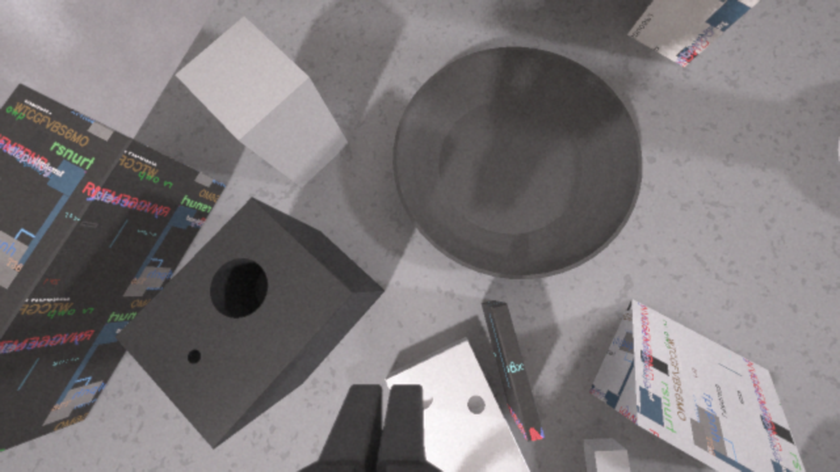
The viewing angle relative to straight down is 10 degrees.
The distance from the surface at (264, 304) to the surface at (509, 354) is 11cm.
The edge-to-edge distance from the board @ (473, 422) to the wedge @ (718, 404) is 5cm.
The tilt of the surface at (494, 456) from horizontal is 0 degrees.
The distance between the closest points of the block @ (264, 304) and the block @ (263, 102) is 3cm.
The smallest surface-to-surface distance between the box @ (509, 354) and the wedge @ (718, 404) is 4cm.
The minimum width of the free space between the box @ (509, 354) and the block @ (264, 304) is 6cm.
